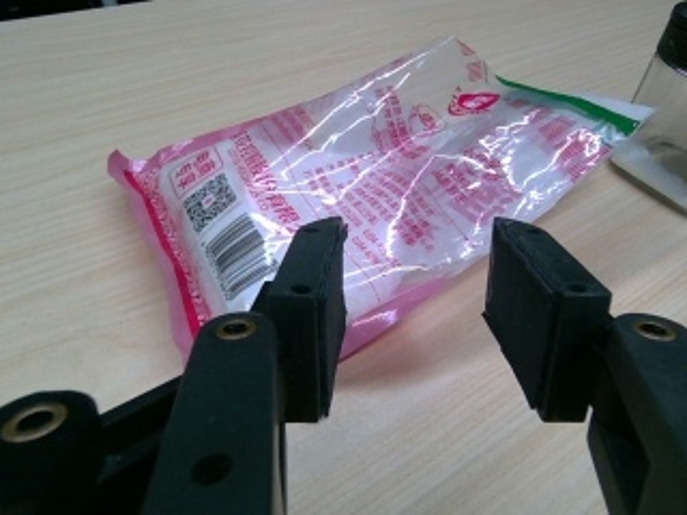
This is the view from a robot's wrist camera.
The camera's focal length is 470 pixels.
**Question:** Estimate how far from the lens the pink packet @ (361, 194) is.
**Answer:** The depth is 0.194m.

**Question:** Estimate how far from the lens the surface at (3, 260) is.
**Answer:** The depth is 0.220m.

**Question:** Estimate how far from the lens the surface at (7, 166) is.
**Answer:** The depth is 0.266m.

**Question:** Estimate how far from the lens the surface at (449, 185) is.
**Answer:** The depth is 0.189m.

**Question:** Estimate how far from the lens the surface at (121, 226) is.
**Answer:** The depth is 0.234m.

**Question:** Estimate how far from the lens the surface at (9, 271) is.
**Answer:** The depth is 0.215m.

